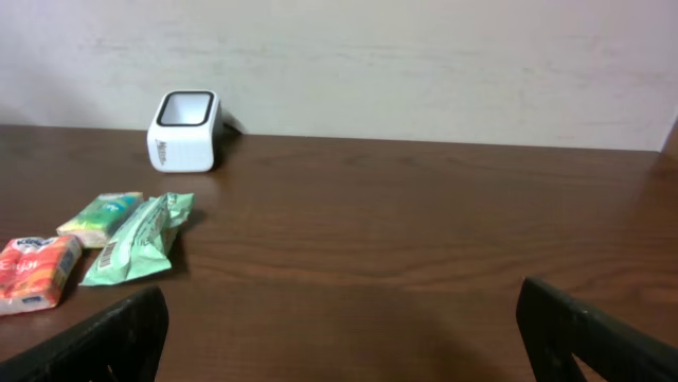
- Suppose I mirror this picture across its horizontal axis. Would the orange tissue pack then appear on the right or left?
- Left.
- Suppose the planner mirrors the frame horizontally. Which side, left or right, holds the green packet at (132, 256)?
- Right.
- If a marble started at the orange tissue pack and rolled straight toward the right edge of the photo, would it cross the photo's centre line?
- Yes.
